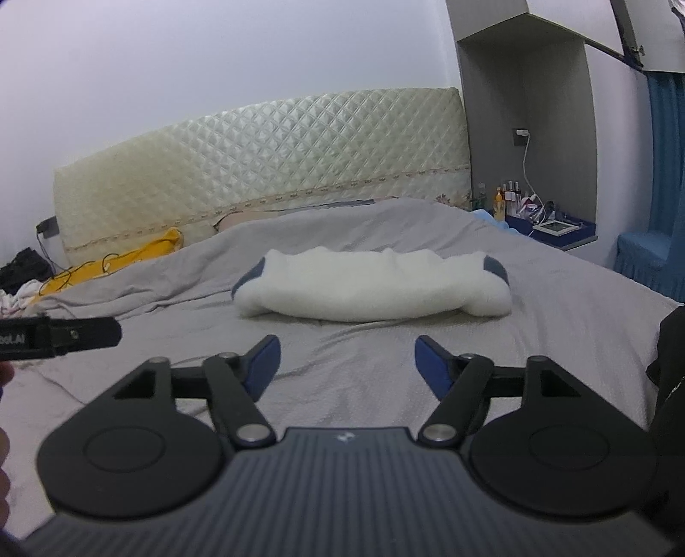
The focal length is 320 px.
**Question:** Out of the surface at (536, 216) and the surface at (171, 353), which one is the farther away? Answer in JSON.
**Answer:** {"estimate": "surface at (536, 216)"}

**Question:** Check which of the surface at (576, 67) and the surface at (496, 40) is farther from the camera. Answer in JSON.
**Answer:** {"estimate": "surface at (496, 40)"}

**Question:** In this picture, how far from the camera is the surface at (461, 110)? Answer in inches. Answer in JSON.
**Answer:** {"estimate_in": 45.5}

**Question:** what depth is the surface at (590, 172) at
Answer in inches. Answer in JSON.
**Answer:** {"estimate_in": 38.5}

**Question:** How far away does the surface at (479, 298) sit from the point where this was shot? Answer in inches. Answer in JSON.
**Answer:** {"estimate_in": 17.8}

